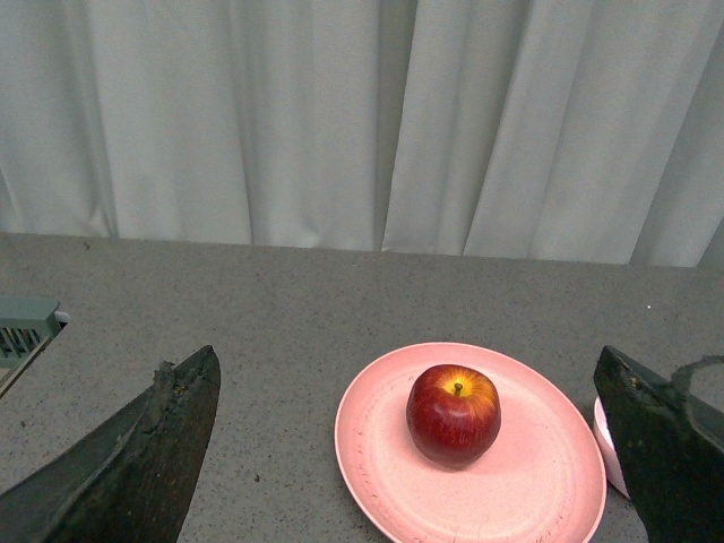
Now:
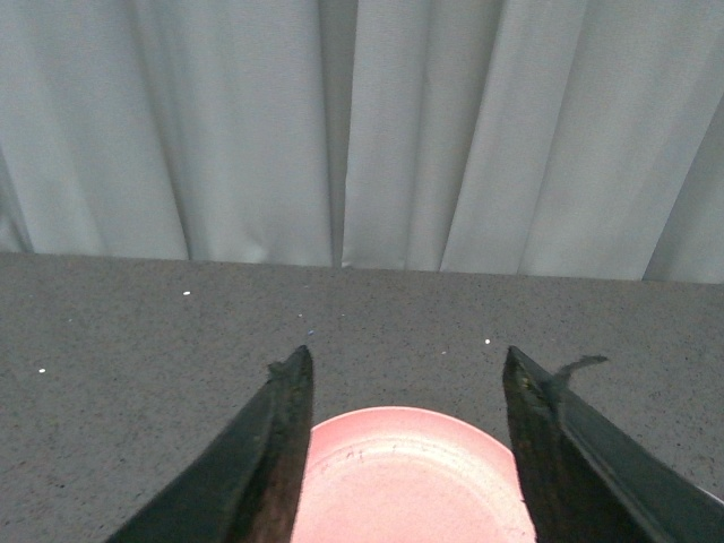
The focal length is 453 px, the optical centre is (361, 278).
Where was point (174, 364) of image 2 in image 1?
[260, 319]
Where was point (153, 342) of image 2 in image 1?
[239, 304]
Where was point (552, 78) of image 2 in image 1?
[556, 98]
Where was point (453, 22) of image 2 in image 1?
[480, 54]
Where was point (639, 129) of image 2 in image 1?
[624, 138]
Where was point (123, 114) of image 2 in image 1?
[215, 122]
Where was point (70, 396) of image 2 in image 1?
[183, 340]
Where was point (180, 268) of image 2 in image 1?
[247, 251]
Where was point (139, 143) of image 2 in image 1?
[225, 145]
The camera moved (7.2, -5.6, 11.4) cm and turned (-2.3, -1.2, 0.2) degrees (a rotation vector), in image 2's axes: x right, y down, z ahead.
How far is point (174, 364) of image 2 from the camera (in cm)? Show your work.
In image 1: (260, 319)
Lens distortion: small
Corrected for the turn = (260, 319) rotated by (2.3, 1.2, -0.2) degrees = (270, 301)
Parallax in x = 270 − 174 = 96 px
Pixels from centre = 270 − 361 = -91 px
Depth = (focal length × move right − pixels from centre × move ahead) / parallax = (453 × 7.2 − (-91) × 11.4) / 96 = (3261.6 − (-1037.4)) / 96 = 4299 / 96 = 44.8 cm
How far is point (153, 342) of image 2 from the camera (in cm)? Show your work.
In image 1: (239, 304)
Lens distortion: small
Corrected for the turn = (239, 304) rotated by (2.3, 1.2, -0.2) degrees = (249, 286)
Parallax in x = 249 − 153 = 96 px
Pixels from centre = 249 − 361 = -112 px
Depth = (focal length × move right − pixels from centre × move ahead) / parallax = (453 × 7.2 − (-112) × 11.4) / 96 = (3261.6 − (-1276.8)) / 96 = 4538.4 / 96 = 47.3 cm
